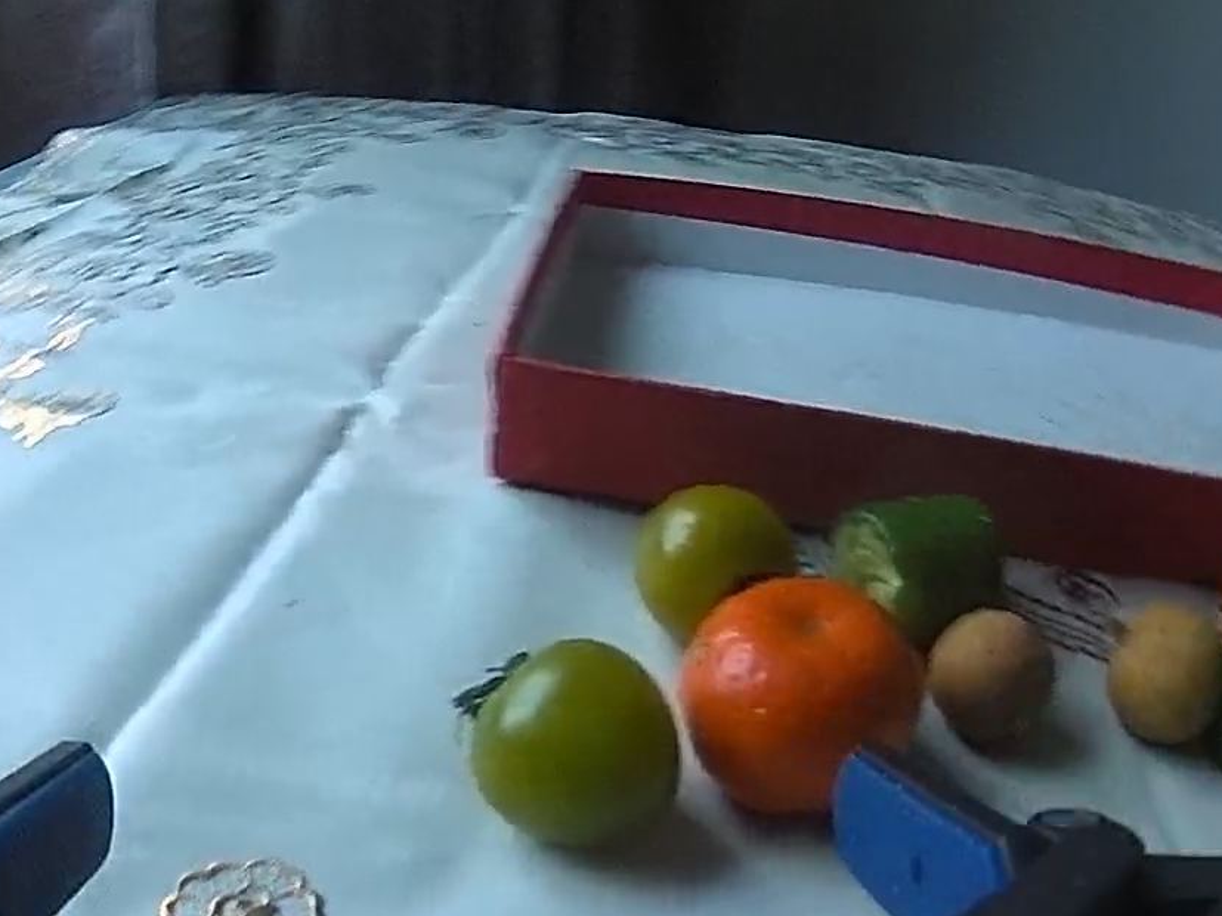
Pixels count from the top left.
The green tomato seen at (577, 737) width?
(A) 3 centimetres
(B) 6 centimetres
A

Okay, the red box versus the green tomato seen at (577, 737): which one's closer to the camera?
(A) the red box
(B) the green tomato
B

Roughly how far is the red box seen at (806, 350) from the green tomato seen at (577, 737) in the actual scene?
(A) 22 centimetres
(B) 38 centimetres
A

